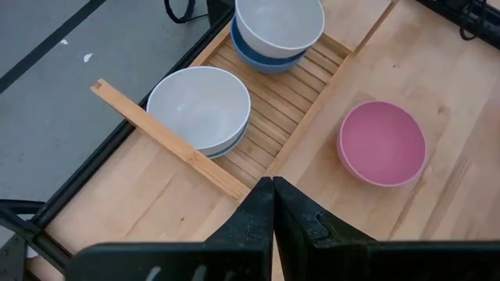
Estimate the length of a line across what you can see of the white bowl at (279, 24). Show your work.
True size ≈ 14.1 cm
Opposite edges: (238, 29), (323, 29)
Apparent size = 323 - 238 = 85 px
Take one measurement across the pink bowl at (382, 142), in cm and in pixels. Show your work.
True size ≈ 14.9 cm
Opposite edges: (382, 101), (382, 186)
Apparent size = 186 - 101 = 85 px
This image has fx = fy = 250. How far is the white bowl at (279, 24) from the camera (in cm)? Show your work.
Depth = focal length * true size / apparent size = 250 * 14.1 / 85 = 41.5 cm
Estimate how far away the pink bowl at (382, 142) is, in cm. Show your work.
Depth = focal length * true size / apparent size = 250 * 14.9 / 85 = 43.8 cm
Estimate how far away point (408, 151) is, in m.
0.445
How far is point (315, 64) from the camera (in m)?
0.526
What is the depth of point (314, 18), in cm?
42.9
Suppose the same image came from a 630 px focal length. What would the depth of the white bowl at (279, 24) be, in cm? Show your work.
Depth = focal length * true size / apparent size = 630 * 14.1 / 85 = 104.5 cm
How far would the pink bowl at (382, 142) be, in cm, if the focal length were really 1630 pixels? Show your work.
Depth = focal length * true size / apparent size = 1630 * 14.9 / 85 = 285.7 cm
